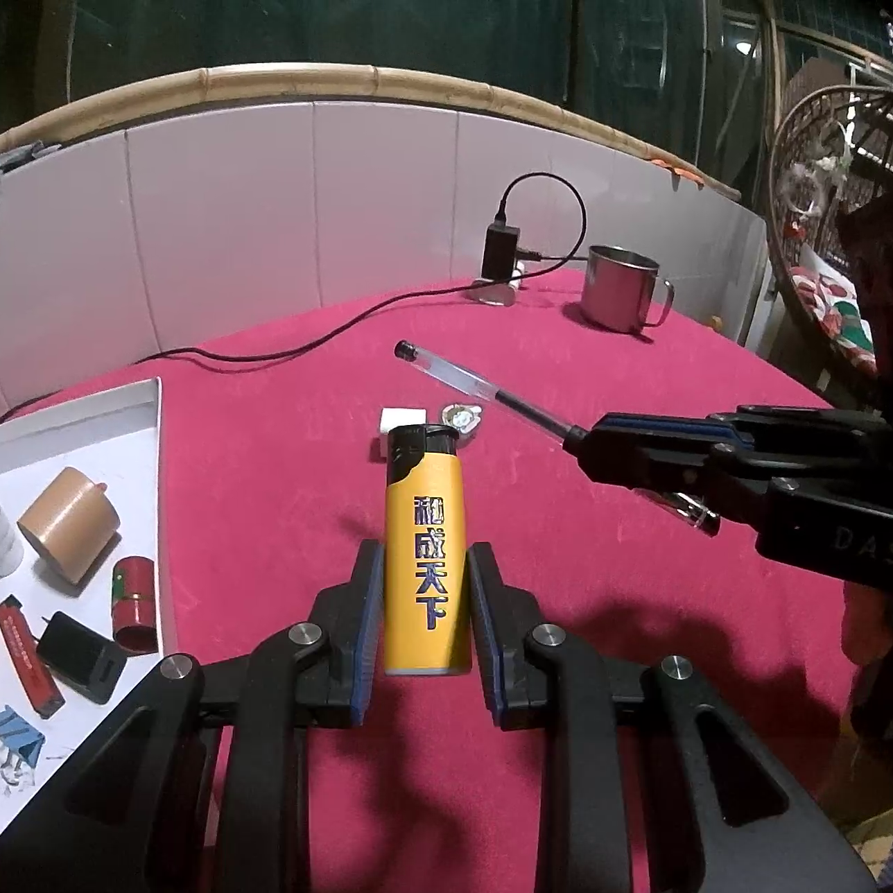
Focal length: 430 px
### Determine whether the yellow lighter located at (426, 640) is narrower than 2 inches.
yes

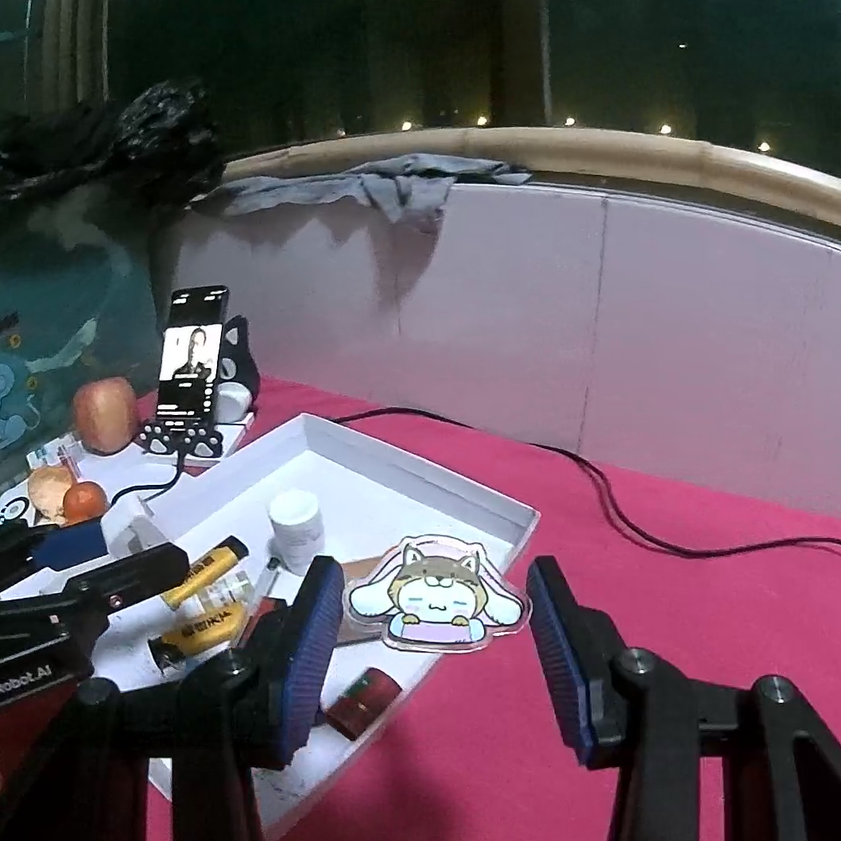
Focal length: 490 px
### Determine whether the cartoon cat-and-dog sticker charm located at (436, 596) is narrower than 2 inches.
yes

